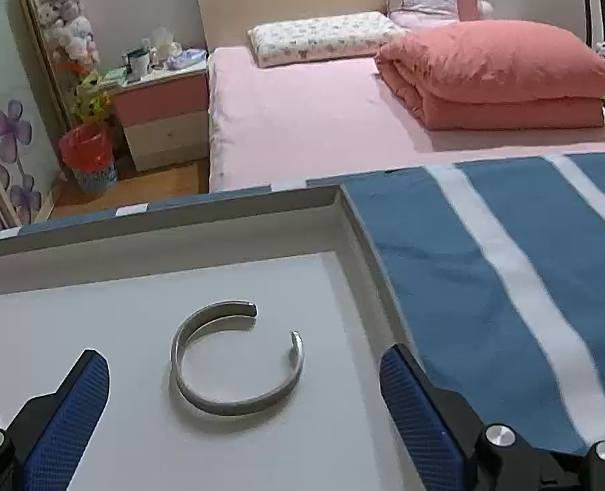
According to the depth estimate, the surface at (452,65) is 0.958 m from the camera.
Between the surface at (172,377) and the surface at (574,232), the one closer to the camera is the surface at (172,377).
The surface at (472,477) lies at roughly 0.068 m from the camera.
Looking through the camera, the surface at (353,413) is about 0.180 m away.
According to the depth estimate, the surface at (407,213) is 0.295 m from the camera.
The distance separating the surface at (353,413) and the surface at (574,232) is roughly 0.217 m.
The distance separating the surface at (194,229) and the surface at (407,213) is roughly 0.150 m.
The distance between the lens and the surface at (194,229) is 0.268 m.
